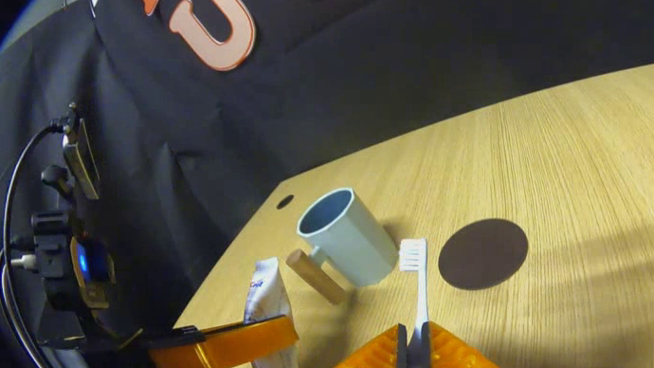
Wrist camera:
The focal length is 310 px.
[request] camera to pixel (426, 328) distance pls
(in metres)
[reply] Pixel (426, 328) sits about 0.122 metres away.
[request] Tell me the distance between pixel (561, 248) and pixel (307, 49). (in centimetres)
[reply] It comes to 56.7 centimetres.
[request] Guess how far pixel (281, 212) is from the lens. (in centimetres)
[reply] 64.7 centimetres from the camera.
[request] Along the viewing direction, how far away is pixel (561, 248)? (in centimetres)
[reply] Approximately 17.8 centimetres.
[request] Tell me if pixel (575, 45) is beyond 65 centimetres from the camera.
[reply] No
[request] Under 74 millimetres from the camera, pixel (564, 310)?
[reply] No
